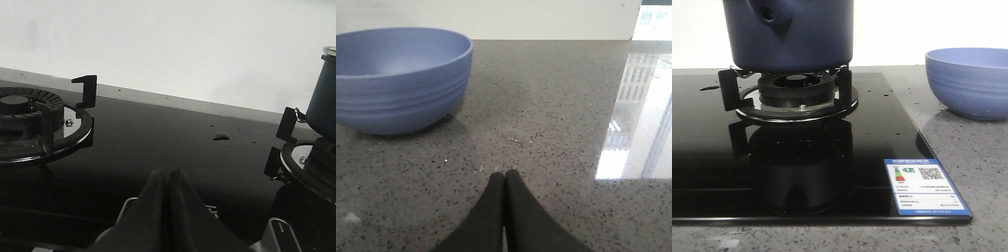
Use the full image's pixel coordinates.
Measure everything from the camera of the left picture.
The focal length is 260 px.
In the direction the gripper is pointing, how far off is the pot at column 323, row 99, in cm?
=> 18.3 cm
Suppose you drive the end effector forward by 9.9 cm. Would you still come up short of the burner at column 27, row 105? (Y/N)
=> Y
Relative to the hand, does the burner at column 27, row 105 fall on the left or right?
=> left
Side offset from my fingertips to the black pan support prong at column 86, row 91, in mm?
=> 117 mm to the left
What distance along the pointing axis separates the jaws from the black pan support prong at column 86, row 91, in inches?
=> 10.9 in
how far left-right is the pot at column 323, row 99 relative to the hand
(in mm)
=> 178 mm to the right
